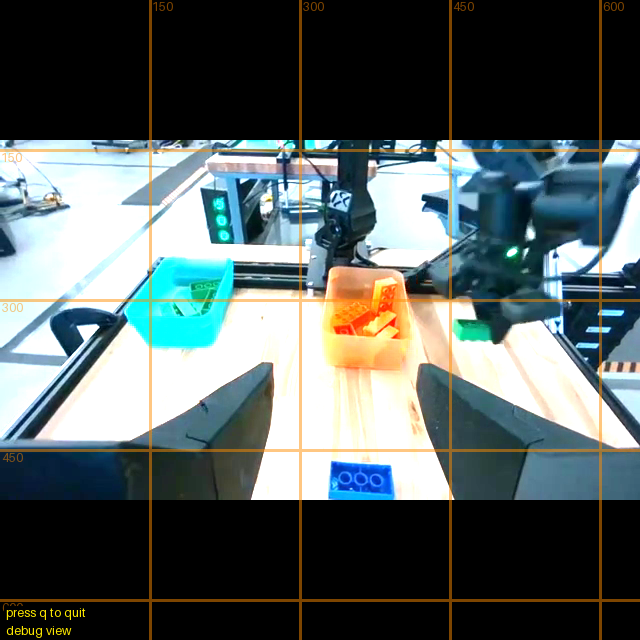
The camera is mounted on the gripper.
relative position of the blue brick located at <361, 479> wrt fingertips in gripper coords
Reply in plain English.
3.0 cm right, 21.0 cm down and 16.1 cm forward, gripper frame.

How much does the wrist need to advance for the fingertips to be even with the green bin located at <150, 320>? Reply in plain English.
It's 34.1 cm.

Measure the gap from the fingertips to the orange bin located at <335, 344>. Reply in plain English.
33.8 cm from the fingertips.

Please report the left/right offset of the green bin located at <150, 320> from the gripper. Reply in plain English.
Maybe 25.9 cm left.

